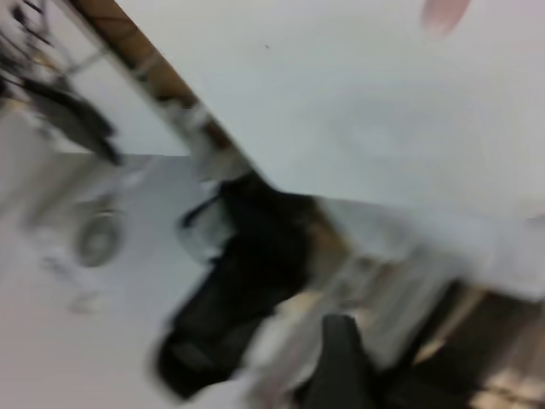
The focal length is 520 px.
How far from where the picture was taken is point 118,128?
4.084ft

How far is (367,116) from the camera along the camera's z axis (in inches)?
19.44

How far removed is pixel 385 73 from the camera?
0.441 metres

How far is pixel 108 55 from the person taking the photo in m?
0.963

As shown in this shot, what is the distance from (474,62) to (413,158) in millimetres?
134

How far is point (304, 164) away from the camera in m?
0.649

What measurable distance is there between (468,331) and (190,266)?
4.093 feet

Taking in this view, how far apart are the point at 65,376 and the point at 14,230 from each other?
0.548 metres

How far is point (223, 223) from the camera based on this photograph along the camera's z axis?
1.459m

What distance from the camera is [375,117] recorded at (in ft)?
1.601

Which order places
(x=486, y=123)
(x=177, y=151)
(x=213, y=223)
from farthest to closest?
(x=213, y=223) → (x=177, y=151) → (x=486, y=123)

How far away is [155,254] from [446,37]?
5.516 ft

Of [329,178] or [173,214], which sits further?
[173,214]

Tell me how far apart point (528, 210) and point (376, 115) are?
158 millimetres

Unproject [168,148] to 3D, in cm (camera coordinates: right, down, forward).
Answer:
(-21.9, -13.2, 113.9)

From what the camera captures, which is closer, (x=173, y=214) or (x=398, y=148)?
(x=398, y=148)

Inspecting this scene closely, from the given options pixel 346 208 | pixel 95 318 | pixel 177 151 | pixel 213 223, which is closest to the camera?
pixel 346 208

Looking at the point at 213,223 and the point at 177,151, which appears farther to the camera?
the point at 213,223

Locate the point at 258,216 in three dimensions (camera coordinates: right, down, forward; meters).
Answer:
(-0.024, 0.020, 1.319)

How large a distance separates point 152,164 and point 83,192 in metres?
0.271

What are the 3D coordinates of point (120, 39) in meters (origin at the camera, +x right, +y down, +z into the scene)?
(-0.276, -0.317, 0.977)

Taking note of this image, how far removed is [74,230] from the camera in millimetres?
1896

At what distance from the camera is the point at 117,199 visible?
194.5cm
